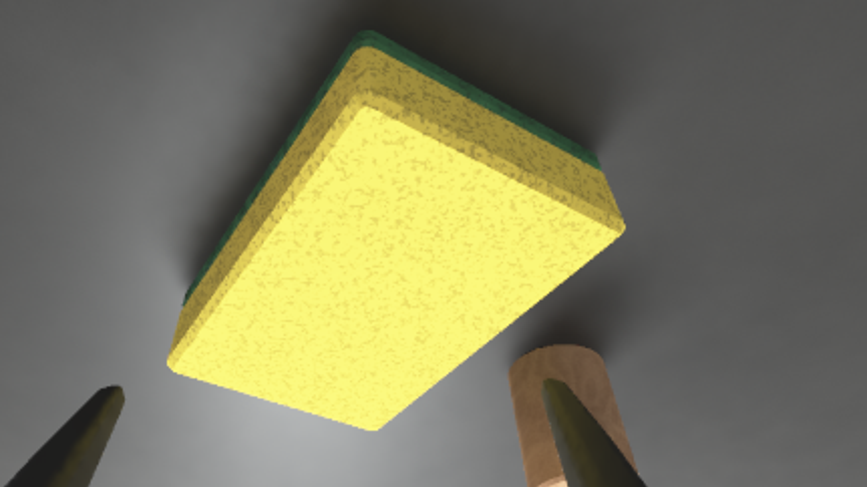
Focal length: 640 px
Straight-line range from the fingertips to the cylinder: 0.090 meters.
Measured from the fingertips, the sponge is 0.034 meters away.
